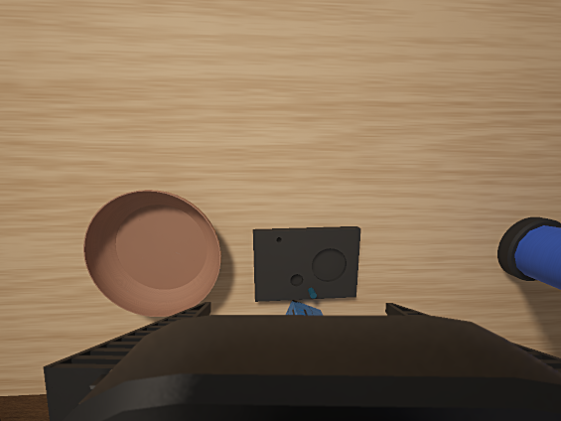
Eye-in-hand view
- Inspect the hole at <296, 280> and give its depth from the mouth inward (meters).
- Roughly 0.007 m
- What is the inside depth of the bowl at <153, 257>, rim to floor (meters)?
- Roughly 0.034 m
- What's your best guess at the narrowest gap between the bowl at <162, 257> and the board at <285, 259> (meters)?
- Roughly 0.044 m
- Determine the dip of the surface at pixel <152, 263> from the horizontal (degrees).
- Roughly 0°
